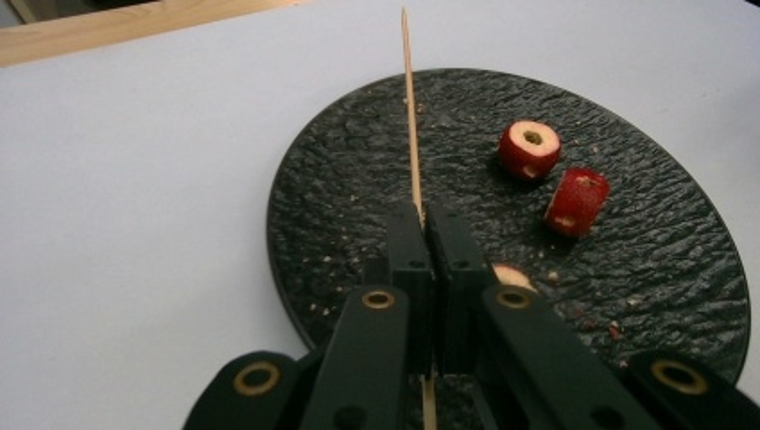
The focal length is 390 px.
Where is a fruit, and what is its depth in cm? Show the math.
Position in the image: (529, 142)
Endpoints: (515, 176), (542, 123)
Size in pixels = sqrt((542 - 515)^2 + (176 - 123)^2) = 59 px
Physical size ≈ 3.2 cm
Depth = focal length * physical size / size in pixels = 390 * 3.2 / 59 = 21.2 cm
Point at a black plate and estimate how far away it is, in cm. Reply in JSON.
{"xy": [649, 273], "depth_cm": 17.2}
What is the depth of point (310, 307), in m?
0.143
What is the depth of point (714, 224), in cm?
17.8
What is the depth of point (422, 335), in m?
0.081
